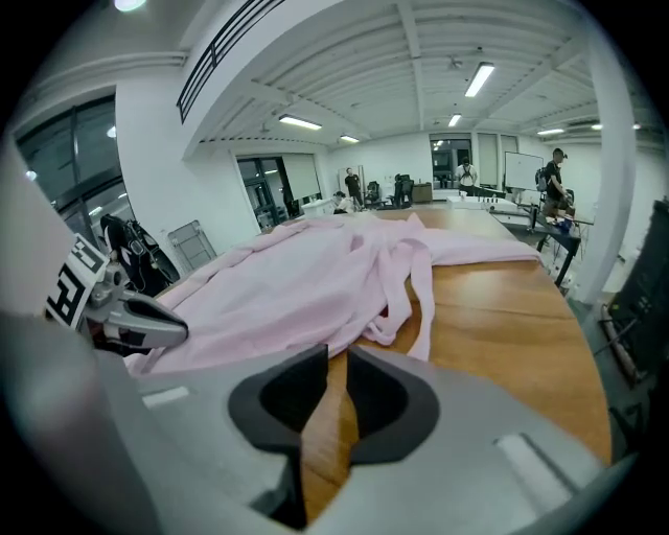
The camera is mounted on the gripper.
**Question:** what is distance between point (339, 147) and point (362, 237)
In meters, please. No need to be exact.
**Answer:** 6.50 m

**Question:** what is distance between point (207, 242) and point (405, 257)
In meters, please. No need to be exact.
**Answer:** 3.58 m

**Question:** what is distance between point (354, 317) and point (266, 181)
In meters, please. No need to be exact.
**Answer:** 5.06 m

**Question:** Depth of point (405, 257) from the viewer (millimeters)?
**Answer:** 241 mm

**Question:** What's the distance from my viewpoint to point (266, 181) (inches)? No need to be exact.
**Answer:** 158 in

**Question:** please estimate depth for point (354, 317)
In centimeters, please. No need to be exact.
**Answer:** 17 cm

